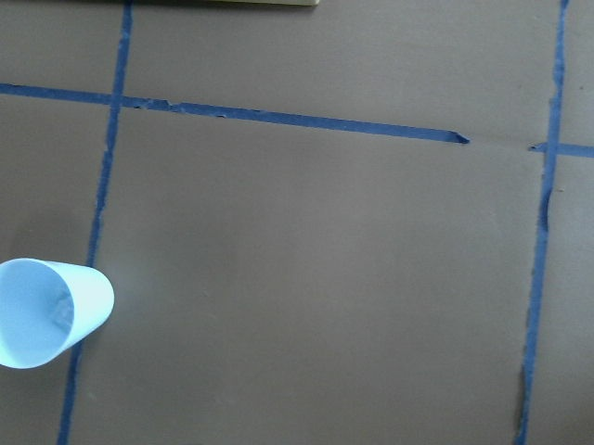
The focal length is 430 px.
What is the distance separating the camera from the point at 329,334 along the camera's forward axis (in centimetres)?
37.7

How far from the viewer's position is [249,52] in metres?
0.392

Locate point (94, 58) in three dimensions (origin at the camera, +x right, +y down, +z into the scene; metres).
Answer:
(-0.188, -0.149, 0.394)

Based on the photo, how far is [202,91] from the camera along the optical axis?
391 millimetres

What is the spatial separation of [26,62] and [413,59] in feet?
1.166

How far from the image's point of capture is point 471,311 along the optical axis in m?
0.376

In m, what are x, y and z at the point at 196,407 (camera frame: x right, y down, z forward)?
(-0.089, 0.163, 0.376)

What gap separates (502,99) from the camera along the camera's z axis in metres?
0.385

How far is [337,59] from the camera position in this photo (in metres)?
0.390

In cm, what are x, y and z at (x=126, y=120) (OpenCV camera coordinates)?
(-15.6, -9.1, 39.1)

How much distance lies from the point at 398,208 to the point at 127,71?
276 mm

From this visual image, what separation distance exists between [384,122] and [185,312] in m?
0.246

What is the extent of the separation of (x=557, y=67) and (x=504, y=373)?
0.910 ft

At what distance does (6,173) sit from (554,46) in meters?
0.510

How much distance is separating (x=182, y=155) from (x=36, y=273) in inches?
5.99

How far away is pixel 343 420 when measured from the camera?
37.3 centimetres

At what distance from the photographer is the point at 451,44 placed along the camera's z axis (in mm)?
389

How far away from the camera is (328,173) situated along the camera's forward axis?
38.5 cm
